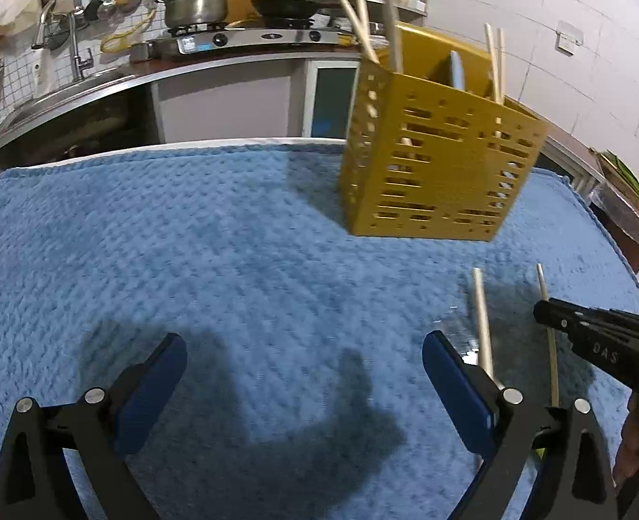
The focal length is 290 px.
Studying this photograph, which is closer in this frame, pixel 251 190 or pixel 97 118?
pixel 251 190

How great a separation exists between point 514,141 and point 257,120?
1061mm

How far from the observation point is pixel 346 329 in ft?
0.567

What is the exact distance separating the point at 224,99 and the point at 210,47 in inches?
8.30

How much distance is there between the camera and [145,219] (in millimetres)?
212

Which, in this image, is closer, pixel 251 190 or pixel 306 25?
pixel 251 190

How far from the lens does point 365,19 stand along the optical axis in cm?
17.0

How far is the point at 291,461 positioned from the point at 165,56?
46.50 inches

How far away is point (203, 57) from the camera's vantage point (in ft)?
2.359

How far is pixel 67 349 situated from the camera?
0.127 metres

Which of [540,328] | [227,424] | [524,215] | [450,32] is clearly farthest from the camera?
[450,32]

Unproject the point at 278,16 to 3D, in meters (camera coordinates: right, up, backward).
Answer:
(-0.156, 1.026, -0.899)

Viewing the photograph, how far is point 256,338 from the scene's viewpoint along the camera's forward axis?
16.1cm

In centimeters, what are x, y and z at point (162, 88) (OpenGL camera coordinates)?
(-47.2, 52.4, -68.1)

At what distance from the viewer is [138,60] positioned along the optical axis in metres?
0.833

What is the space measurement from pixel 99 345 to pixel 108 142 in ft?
2.949

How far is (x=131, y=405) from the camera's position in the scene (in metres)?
0.061

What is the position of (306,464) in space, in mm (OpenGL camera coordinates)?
(-5, -100, -117)

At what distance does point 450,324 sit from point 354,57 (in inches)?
49.99

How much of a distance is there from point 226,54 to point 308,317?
3.174 ft

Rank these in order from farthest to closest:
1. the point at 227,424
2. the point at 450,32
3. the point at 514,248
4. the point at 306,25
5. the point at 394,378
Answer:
the point at 450,32 → the point at 306,25 → the point at 514,248 → the point at 394,378 → the point at 227,424

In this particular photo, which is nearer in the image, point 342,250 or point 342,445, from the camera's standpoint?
point 342,445

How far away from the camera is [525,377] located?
0.520 ft
